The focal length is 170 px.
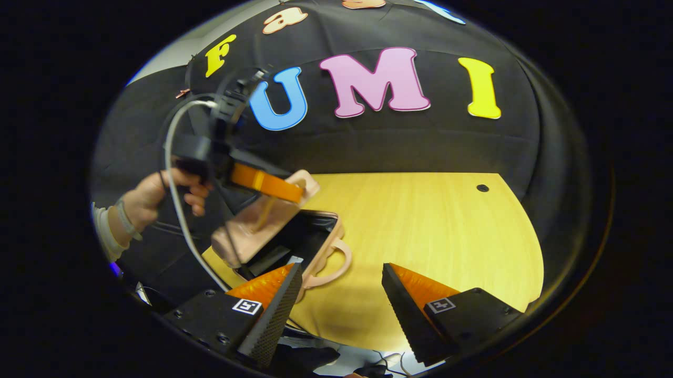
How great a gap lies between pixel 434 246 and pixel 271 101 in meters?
0.87

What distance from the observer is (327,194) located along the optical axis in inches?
28.77

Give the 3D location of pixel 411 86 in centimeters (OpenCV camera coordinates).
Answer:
(25.3, -41.8, 43.4)

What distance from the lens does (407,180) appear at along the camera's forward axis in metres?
0.66

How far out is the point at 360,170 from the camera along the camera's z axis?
0.79 meters

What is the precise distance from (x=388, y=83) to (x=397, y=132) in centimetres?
21.7

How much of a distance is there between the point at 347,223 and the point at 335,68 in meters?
0.65

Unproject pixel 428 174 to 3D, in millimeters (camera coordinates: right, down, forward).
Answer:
(393, -92, 660)

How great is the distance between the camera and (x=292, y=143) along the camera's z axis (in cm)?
76.9

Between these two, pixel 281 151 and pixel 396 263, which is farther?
pixel 281 151

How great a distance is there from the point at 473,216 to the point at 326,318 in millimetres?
516

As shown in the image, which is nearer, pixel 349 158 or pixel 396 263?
pixel 396 263

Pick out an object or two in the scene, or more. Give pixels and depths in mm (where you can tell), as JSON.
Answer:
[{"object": "lid", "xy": [252, 228]}, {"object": "cable", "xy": [178, 209]}, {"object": "yellow wooden table", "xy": [420, 226], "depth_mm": 443}]

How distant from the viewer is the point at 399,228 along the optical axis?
0.46 meters

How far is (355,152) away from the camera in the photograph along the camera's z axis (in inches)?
28.17

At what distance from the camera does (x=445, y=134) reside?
51.1 centimetres

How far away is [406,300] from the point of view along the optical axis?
7.7 centimetres

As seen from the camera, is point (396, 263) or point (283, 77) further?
point (283, 77)
